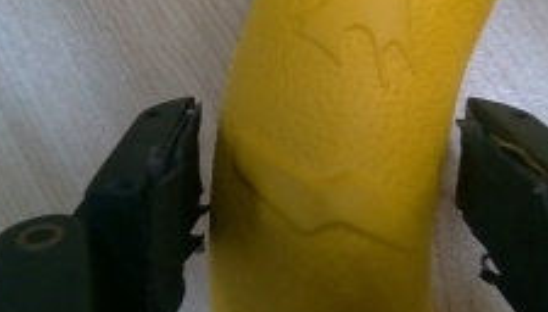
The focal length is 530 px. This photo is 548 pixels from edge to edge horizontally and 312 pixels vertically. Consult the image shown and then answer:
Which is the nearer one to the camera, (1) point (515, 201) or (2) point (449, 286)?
(1) point (515, 201)

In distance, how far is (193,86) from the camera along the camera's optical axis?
5.01 inches

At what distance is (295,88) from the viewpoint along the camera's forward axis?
0.244ft

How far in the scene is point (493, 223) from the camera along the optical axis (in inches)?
3.31

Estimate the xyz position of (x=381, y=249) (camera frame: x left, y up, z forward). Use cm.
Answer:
(-1.5, -1.3, 7.5)

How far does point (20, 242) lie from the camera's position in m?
0.065

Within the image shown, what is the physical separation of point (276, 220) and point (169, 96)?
0.063 metres

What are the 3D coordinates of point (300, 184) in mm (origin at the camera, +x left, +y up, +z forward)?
(-4, -4, 74)

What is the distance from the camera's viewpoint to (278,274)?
0.254 ft

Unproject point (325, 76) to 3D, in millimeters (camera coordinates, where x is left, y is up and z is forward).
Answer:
(-7, 11, 71)

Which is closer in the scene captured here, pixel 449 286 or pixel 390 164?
pixel 390 164

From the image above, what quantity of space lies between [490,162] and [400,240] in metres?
0.021

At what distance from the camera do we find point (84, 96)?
13.1cm

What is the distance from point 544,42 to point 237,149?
0.080 m

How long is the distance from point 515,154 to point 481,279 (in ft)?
0.183

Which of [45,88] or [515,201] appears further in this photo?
[45,88]

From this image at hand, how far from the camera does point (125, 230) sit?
0.070m

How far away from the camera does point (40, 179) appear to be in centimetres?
13.5

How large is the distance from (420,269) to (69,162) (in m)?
0.091

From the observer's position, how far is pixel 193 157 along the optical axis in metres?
0.089
